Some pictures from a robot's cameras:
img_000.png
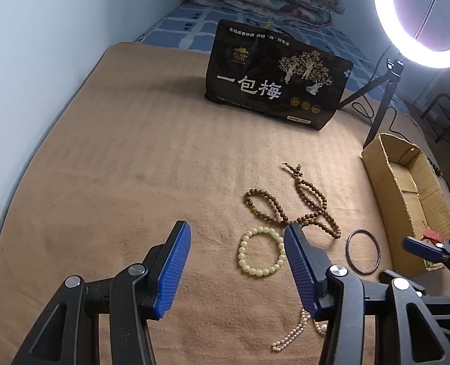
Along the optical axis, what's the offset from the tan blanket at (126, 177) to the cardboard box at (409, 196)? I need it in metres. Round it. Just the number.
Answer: 0.07
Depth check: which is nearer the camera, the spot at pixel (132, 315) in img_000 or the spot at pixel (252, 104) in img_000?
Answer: spot at pixel (132, 315) in img_000
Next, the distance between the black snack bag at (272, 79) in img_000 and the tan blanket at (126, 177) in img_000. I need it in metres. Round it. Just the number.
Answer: 0.27
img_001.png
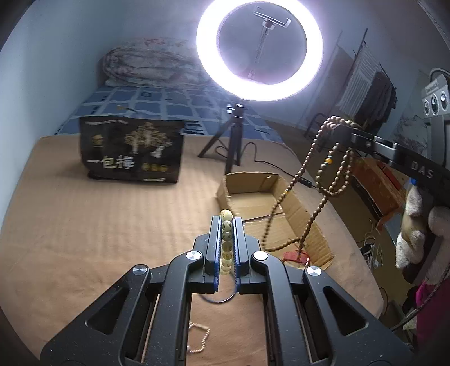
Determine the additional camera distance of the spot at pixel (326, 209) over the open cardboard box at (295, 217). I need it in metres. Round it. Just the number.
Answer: 0.11
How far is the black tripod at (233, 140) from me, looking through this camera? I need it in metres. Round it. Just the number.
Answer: 0.40
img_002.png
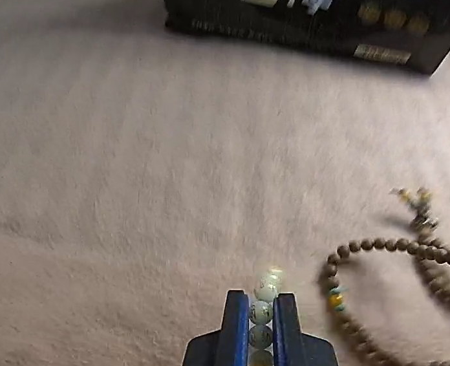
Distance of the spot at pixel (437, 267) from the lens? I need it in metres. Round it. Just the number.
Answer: 0.19
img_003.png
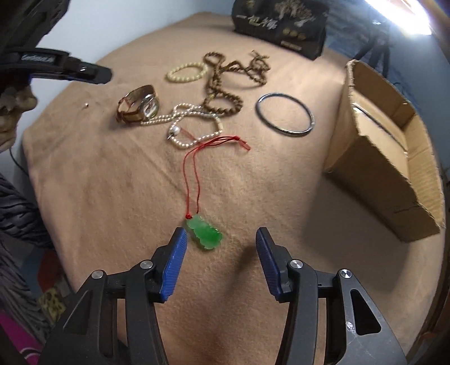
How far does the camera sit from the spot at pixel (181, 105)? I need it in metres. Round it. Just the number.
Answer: 0.19
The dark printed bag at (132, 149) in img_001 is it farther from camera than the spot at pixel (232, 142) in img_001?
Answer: Nope.
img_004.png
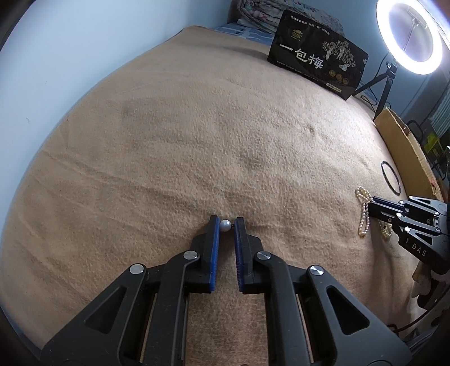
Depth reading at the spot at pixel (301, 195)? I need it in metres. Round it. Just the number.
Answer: 0.15
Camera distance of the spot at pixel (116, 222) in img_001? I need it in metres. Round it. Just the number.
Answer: 0.27
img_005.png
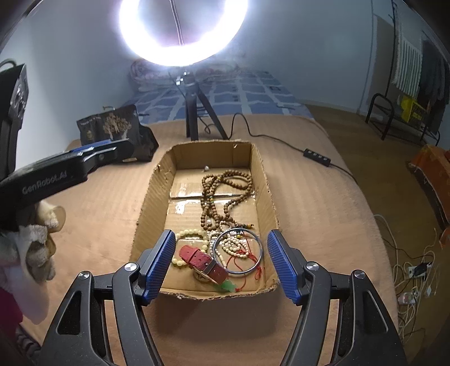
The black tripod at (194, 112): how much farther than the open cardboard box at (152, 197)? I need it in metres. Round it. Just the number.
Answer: 0.09
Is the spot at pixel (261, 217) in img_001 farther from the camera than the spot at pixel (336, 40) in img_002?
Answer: Yep.
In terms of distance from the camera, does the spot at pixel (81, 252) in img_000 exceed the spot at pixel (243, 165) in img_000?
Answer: Nope.
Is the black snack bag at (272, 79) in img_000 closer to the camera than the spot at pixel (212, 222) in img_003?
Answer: Nope.
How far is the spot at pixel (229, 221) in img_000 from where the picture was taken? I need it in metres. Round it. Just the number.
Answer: 0.27
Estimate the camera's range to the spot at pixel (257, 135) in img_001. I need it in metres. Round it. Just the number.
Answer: 0.74
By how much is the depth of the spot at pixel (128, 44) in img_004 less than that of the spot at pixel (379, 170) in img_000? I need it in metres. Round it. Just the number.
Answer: 0.11
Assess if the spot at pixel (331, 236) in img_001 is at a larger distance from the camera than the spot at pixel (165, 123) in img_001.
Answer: Yep.
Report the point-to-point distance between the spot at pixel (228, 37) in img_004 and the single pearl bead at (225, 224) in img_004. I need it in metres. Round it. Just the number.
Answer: 0.54
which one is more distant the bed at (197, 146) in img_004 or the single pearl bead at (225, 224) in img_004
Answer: bed
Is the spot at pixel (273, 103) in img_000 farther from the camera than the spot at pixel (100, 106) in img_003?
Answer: Yep.
